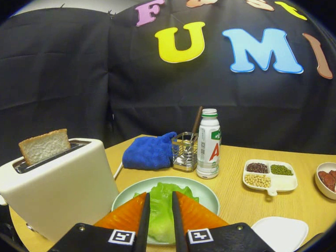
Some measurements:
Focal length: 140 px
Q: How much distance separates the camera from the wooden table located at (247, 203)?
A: 242 mm
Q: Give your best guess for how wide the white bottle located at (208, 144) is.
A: 60 mm
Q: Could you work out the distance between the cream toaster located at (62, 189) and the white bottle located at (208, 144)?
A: 323 mm
